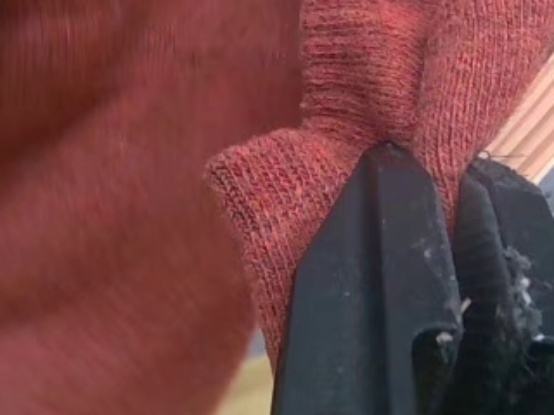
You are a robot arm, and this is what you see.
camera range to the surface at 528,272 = 6.9 centimetres
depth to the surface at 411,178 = 8.0 centimetres
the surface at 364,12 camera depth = 10.0 centimetres
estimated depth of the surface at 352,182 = 8.5 centimetres
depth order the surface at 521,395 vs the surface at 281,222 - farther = the surface at 281,222
